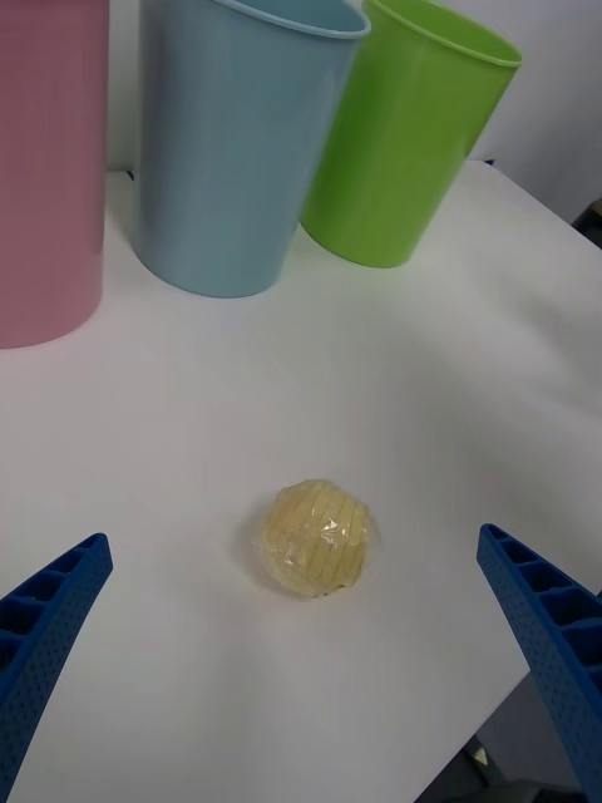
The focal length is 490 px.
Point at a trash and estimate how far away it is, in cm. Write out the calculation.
Location: (319, 536)
Edge pixels: (270, 504), (359, 575)
Span in the image = sqrt((359 - 270)^2 + (575 - 504)^2) = 114 px
Physical span ≈ 6.6 cm
Distance = focal length * physical span / span in the image = 490 * 6.6 / 114 = 28.4 cm
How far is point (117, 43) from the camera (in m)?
0.46
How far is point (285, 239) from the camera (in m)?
0.45
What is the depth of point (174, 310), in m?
0.44
